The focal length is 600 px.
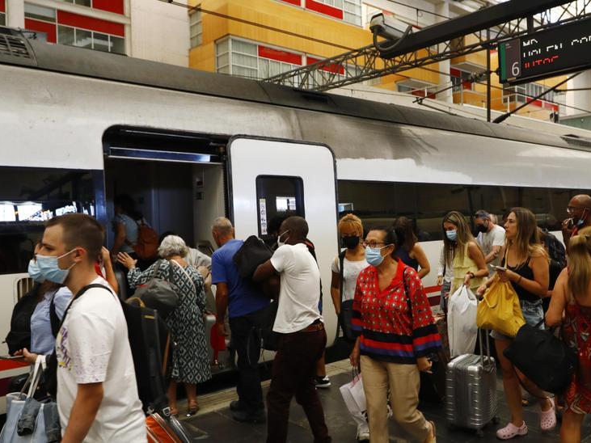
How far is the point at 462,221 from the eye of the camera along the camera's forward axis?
17.0ft

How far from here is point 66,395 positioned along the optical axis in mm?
2350

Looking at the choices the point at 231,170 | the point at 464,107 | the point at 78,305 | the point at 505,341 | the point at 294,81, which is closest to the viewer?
the point at 78,305

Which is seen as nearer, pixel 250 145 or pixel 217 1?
pixel 250 145

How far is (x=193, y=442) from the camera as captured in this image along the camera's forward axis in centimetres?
450

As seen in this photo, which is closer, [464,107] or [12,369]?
[12,369]

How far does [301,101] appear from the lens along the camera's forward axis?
6587 mm

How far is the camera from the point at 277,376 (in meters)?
3.90

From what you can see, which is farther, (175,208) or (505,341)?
(175,208)

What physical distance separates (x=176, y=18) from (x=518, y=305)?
55.9ft

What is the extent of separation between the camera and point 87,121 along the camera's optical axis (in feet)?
15.8

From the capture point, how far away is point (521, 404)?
4467 mm

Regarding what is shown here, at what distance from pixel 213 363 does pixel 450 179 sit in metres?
3.91

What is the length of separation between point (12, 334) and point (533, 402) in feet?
13.2

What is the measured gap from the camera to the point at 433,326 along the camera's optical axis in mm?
3552

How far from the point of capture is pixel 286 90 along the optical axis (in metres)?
6.63

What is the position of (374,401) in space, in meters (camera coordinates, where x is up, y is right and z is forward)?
(-1.12, 0.50, 3.68)

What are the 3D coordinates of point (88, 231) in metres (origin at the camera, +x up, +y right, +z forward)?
(-0.04, -0.79, 2.42)

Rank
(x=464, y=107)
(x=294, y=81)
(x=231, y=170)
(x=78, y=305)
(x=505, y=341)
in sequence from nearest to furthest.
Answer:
(x=78, y=305)
(x=505, y=341)
(x=231, y=170)
(x=294, y=81)
(x=464, y=107)

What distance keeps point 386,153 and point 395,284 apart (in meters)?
3.64

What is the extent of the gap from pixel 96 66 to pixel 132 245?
68.1 inches

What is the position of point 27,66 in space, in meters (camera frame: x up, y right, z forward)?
(1.17, -2.00, 4.74)

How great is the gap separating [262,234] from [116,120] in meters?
1.64
